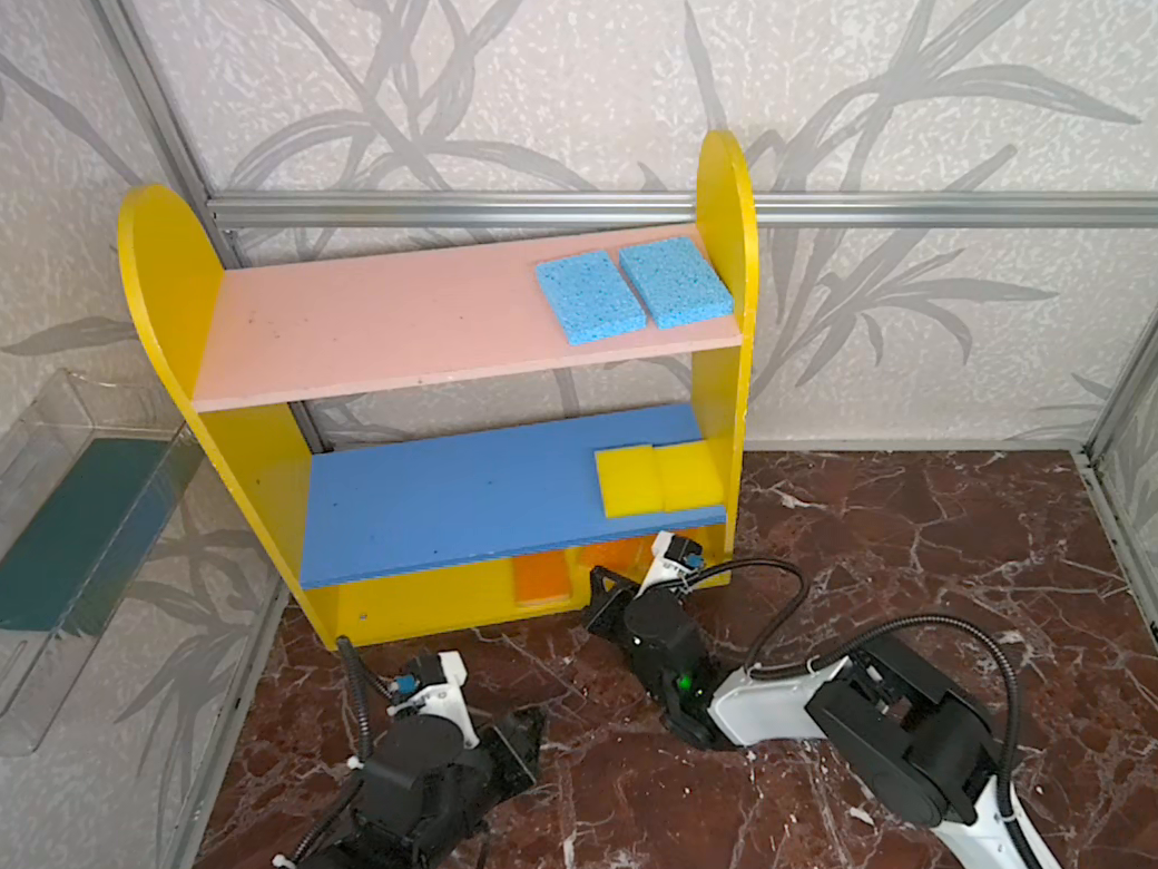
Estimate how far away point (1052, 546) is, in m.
1.131
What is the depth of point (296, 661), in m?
1.009
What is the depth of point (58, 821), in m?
0.765
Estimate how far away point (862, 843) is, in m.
0.867
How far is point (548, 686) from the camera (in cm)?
99.1
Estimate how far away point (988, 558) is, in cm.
111.4
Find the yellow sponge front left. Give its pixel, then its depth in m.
(633, 485), 0.967 m
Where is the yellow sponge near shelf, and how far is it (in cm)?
(692, 478), 97.4 cm
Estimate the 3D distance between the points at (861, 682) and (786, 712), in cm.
7.8
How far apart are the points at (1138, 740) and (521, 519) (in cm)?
76.0
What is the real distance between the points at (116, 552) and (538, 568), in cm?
50.7
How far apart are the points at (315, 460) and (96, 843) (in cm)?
46.8
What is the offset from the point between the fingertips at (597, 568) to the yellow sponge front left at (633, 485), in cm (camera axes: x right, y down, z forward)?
4.4, -10.0, -2.7
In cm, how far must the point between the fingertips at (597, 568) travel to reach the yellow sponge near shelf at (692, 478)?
15.9
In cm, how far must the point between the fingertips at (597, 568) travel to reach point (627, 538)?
5.9
